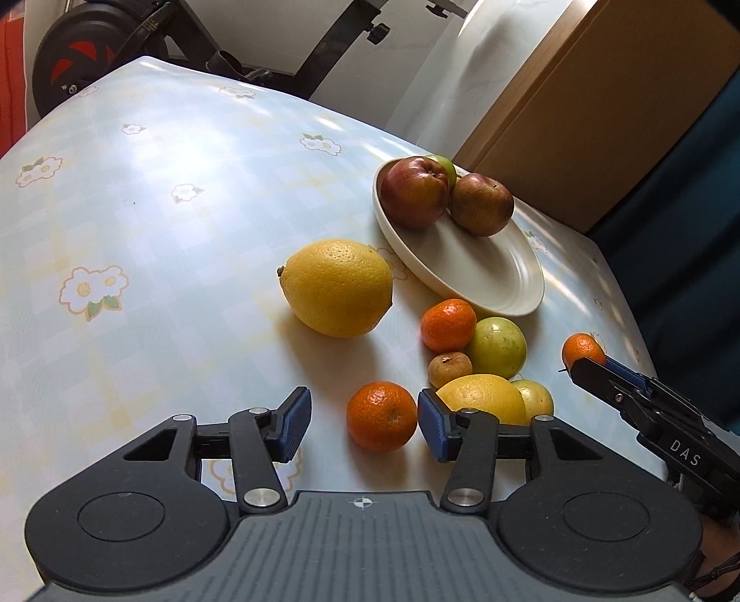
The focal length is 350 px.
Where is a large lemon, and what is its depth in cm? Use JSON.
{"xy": [337, 285], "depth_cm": 17.4}
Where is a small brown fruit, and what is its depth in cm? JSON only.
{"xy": [448, 366], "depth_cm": 21.2}
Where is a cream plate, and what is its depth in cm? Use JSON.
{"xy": [494, 272], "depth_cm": 32.4}
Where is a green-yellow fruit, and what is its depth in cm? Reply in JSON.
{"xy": [497, 350], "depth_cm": 22.3}
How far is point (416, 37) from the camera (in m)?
0.757
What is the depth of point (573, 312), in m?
0.375
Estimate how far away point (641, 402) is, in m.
0.147
